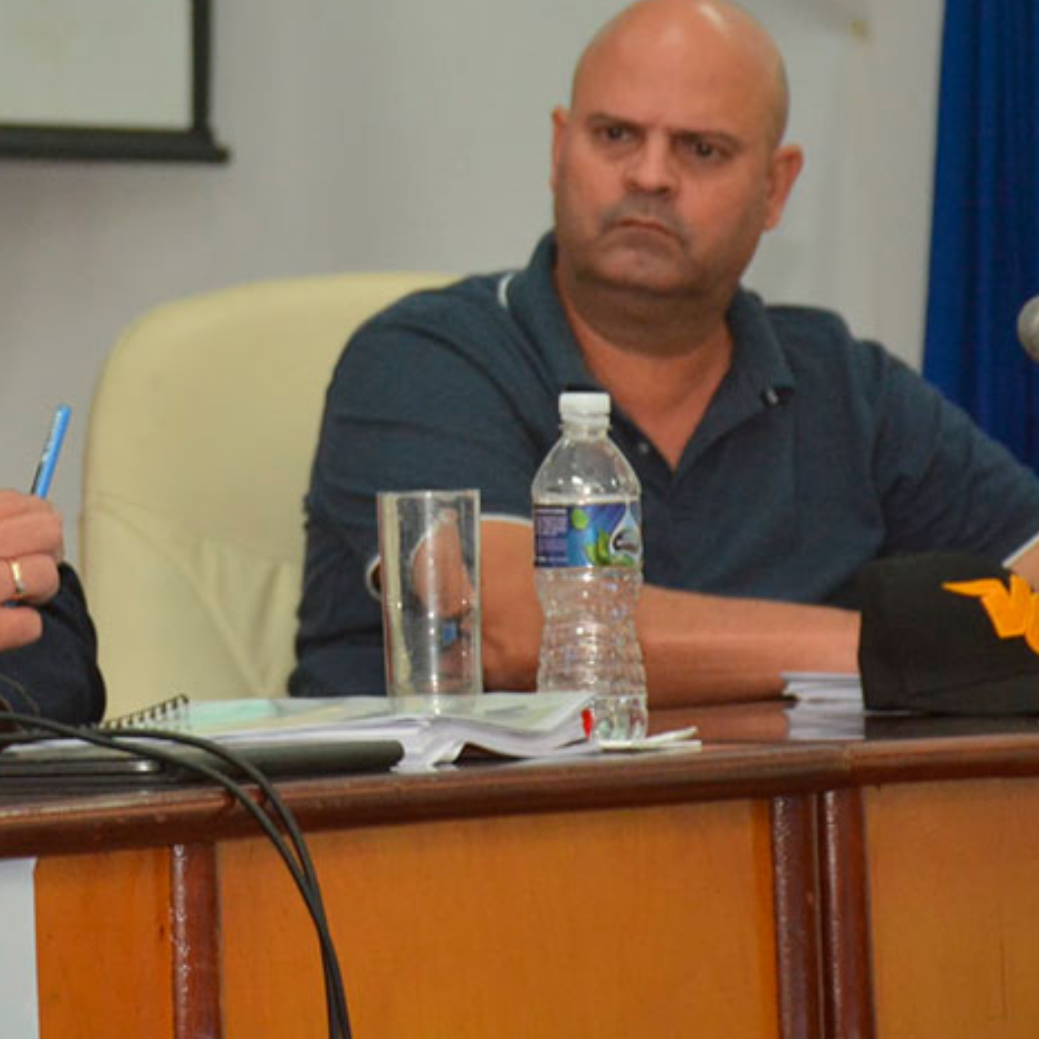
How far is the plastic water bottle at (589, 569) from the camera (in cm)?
302.8
